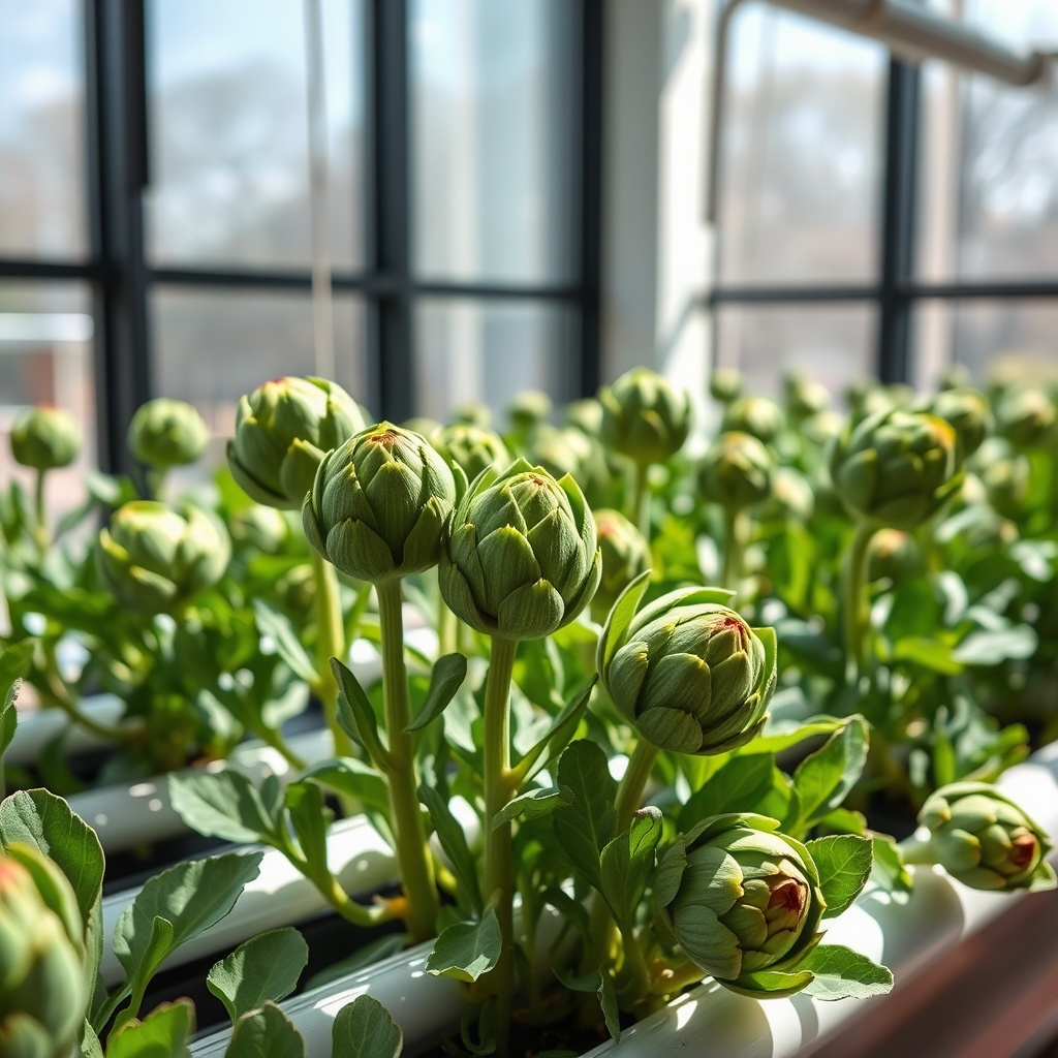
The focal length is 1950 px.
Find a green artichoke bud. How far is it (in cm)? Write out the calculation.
Pixel: (690, 671)
Endpoints: (603, 630), (766, 707)
Size in the image = √((766 − 603)² + (707 − 630)²) = 180 px
True size ≈ 7.9 cm
Distance from the camera = focal length × true size / size in the image = 1950 × 7.9 / 180 = 85.6 cm
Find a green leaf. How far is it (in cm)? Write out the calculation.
Pixel: (180, 907)
Endpoints: (117, 956), (262, 851)
Size in the image = √((262 − 117)² + (956 − 851)²) = 179 px
True size ≈ 8.3 cm
Distance from the camera = focal length × true size / size in the image = 1950 × 8.3 / 179 = 90.4 cm
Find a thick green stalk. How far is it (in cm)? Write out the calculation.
Pixel: (403, 770)
Endpoints: (387, 580), (423, 938)
Size in the image = √((423 − 387)² + (938 − 580)²) = 360 px
True size ≈ 17.8 cm
Distance from the camera = focal length × true size / size in the image = 1950 × 17.8 / 360 = 96.4 cm
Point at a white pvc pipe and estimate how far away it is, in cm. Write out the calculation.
Pixel: (270, 896)
Endpoints: (102, 962), (391, 849)
Size in the image = √((391 − 102)² + (962 − 849)²) = 310 px
True size ≈ 16.6 cm
Distance from the camera = focal length × true size / size in the image = 1950 × 16.6 / 310 = 104.4 cm
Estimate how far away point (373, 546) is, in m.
0.850
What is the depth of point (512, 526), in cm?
82.8
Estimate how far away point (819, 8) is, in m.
1.461
